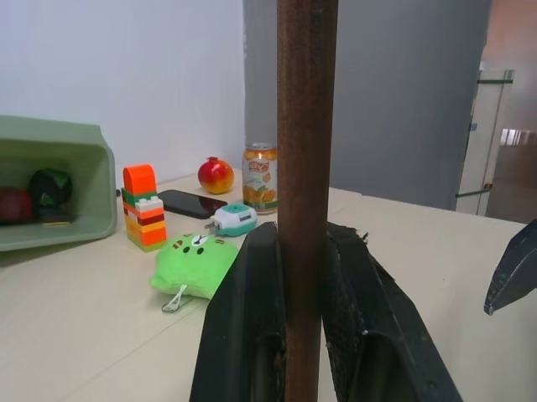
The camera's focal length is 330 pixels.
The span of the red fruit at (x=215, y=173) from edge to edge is 2.8 inches.
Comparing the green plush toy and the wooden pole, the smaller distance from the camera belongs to the wooden pole.
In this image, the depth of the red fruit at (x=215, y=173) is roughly 25.9 inches.
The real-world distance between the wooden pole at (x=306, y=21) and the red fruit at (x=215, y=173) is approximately 23.7 inches.
